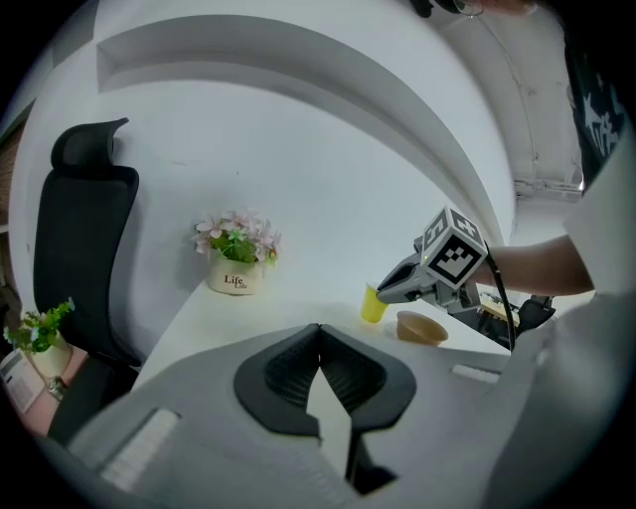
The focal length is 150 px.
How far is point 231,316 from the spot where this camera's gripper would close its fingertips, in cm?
22.4

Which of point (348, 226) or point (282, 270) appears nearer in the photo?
point (282, 270)

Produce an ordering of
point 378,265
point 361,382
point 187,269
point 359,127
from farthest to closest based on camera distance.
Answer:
point 378,265 → point 359,127 → point 187,269 → point 361,382

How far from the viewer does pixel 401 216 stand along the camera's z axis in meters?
0.588

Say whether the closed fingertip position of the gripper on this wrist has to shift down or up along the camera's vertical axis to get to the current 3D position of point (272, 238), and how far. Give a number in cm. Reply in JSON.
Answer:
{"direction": "up", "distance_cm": 8.5}

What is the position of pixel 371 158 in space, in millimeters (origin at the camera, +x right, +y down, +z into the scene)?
(192, -343, 477)

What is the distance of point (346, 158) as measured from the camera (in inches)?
17.61

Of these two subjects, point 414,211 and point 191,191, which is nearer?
point 191,191

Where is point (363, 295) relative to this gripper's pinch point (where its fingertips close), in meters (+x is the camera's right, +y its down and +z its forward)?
(0.146, 0.095, 0.381)

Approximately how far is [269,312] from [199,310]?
137 mm

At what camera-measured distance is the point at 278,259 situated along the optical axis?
1.474ft

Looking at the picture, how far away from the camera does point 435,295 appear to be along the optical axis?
18.9 centimetres

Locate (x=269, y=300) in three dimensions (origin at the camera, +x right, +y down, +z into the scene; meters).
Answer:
(-0.114, 0.114, 0.335)

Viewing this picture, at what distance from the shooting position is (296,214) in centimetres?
43.8

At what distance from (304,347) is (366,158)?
1.907ft

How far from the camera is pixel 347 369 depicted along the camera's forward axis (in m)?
0.074

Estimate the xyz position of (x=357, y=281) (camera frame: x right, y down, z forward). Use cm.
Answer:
(15.4, 11.7, 57.7)

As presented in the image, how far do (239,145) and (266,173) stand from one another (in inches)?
4.45

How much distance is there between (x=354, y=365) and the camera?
0.228ft

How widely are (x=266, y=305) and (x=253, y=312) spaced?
0.135ft

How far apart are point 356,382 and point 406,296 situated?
0.201 meters

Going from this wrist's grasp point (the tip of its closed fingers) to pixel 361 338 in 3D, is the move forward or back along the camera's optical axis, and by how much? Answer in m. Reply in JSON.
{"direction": "back", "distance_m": 0.027}

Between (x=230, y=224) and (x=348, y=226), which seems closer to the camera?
(x=230, y=224)

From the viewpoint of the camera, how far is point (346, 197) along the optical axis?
0.479 meters

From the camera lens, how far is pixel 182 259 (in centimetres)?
34.8

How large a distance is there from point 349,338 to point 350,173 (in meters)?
0.505

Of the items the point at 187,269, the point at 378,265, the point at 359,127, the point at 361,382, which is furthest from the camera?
the point at 378,265
